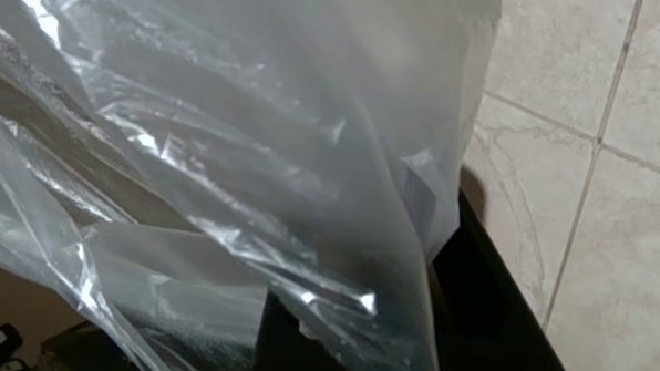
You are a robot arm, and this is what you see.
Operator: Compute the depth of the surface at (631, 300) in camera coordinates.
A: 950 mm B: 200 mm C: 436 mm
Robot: C
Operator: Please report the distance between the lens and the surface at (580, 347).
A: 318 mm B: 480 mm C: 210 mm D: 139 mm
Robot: B
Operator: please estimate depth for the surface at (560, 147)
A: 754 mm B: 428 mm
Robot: B
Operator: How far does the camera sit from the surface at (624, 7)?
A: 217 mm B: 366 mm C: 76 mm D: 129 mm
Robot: B
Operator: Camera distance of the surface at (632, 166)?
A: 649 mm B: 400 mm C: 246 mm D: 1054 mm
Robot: B
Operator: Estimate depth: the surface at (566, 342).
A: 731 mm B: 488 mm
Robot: B
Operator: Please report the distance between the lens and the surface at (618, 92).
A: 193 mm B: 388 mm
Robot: B
